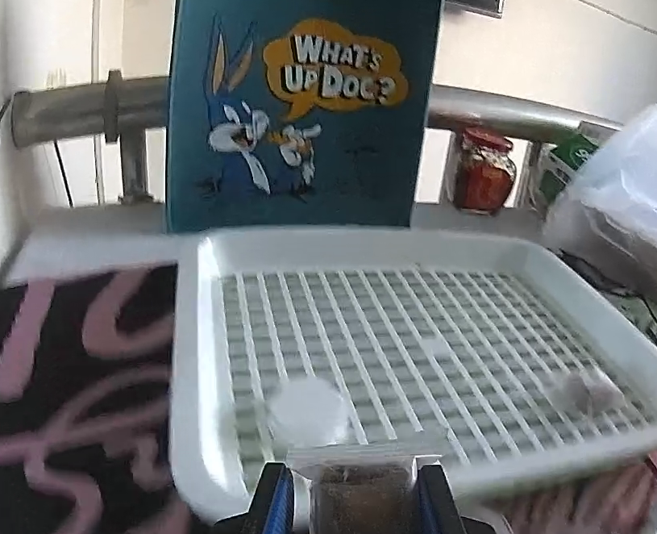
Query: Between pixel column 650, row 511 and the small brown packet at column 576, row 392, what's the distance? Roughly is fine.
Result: 3 in
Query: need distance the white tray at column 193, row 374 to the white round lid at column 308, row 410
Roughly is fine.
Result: 2 in
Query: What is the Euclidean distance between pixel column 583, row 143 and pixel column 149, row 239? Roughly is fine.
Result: 21 in
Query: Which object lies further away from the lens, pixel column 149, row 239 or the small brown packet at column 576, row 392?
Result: Pixel column 149, row 239
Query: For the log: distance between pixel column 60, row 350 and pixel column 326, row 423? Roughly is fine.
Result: 7 in
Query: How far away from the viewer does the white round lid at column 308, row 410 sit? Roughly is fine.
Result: 9 in
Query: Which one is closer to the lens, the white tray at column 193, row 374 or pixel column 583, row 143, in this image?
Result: The white tray at column 193, row 374
